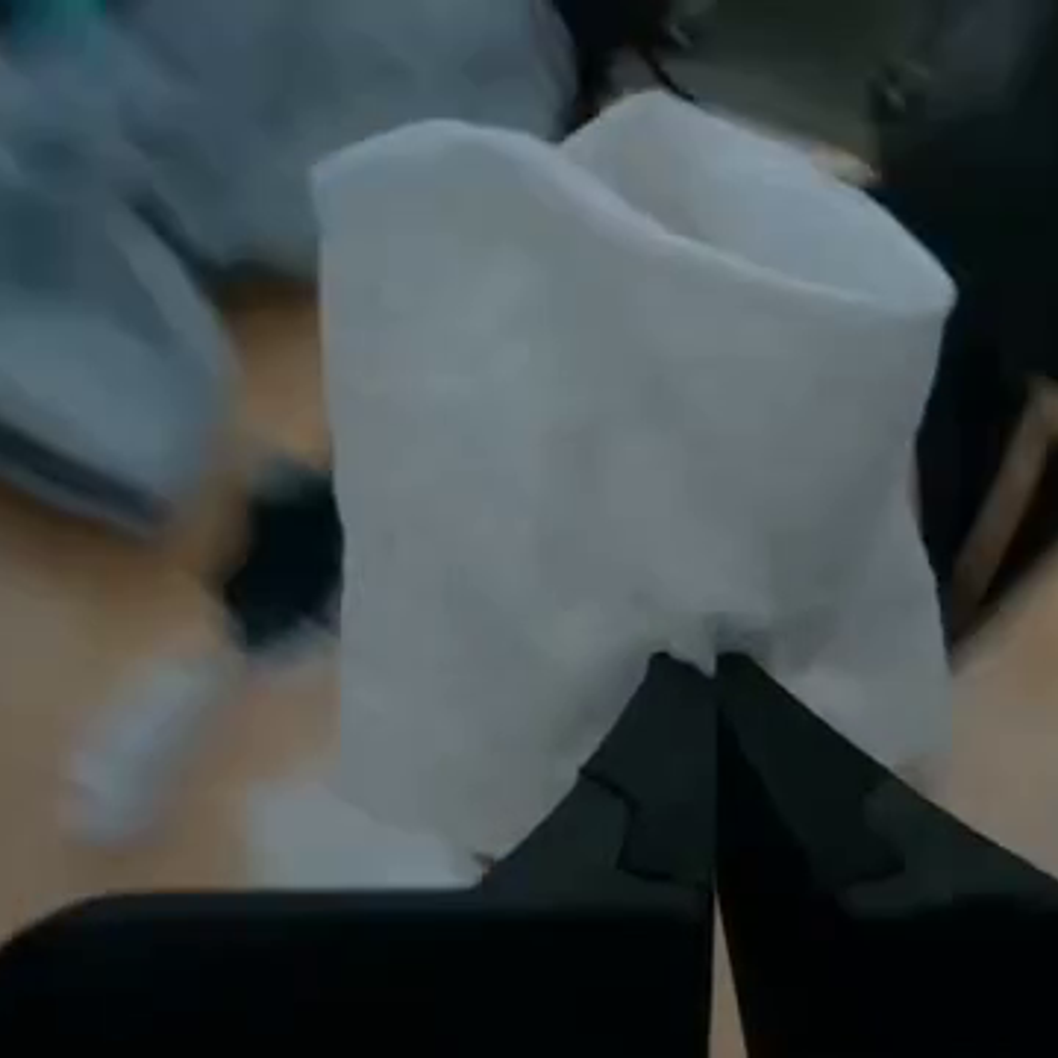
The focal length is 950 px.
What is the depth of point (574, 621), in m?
0.116
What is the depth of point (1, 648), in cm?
31.7
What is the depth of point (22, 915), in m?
0.267
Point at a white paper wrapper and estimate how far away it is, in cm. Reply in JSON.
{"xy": [624, 442], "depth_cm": 11.1}
